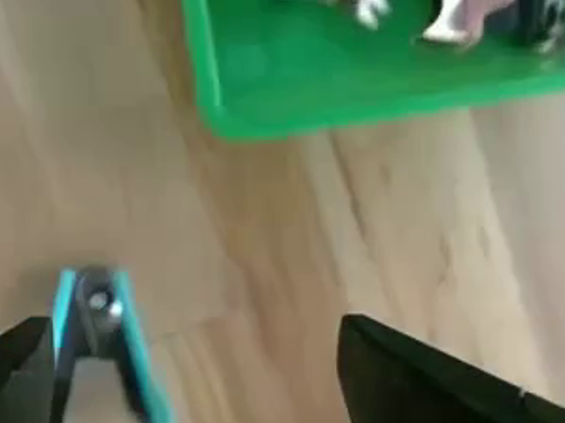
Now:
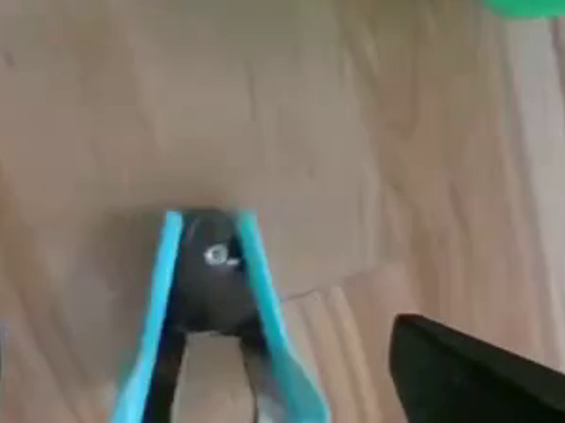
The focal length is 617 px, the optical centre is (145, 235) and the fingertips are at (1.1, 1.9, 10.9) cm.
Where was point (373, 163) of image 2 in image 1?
[215, 237]
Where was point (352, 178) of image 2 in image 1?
[200, 248]
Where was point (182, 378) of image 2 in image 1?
[72, 393]
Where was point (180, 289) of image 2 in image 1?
[71, 326]
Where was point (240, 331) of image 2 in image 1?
[116, 358]
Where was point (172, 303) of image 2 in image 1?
[66, 335]
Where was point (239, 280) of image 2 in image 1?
[114, 319]
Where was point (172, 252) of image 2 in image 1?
[67, 297]
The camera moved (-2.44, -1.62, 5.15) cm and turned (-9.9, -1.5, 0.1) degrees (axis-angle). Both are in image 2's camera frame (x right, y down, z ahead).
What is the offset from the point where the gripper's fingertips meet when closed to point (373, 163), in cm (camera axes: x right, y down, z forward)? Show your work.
In image 1: (215, 237)
Lens distortion: small
Without the rotation = (215, 237) rotated by (9.9, 1.5, -0.1) degrees = (233, 129)
Shift in x = 233 − 373 = -140 px
Pixels from centre = 233 − 145 = 88 px
Depth = (focal length × move right − pixels from centre × move ahead) / shift = (617 × (-2.44) − 88 × 5.15) / (-140) = (-1505.48 − 453.2) / (-140) = -1958.68 / (-140) = 14.0 cm
Right of the camera = (x − centre x) × depth / focal length = (373 − 145) × 14.0 / 617 = 5.2 cm
Down from the camera = (y − centre y) × depth / focal length = (163 − 235) × 14.0 / 617 = -1.6 cm
From the fingertips = (right, down, depth) − fingertips = (5.2, -1.6, 14.0) − (1.1, 1.9, 10.9) = (4.1, -3.5, 3.1) cm
Between the fingers? no
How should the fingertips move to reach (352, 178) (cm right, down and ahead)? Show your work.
In image 1: (200, 248)
Lens distortion: small
Without the rotation = (200, 248) rotated by (9.9, 1.5, -0.1) degrees = (217, 140)
Shift in x = 217 − 352 = -135 px
Pixels from centre = 217 − 145 = 72 px
Depth = (focal length × move right − pixels from centre × move ahead) / shift = (617 × (-2.44) − 72 × 5.15) / (-135) = (-1505.48 − 370.8) / (-135) = -1876.28 / (-135) = 13.9 cm
Right of the camera = (x − centre x) × depth / focal length = (352 − 145) × 13.9 / 617 = 4.7 cm
Down from the camera = (y − centre y) × depth / focal length = (178 − 235) × 13.9 / 617 = -1.3 cm
From the fingertips = (right, down, depth) − fingertips = (4.7, -1.3, 13.9) − (1.1, 1.9, 10.9) = (3.6, -3.2, 3.0) cm
Between the fingers? no
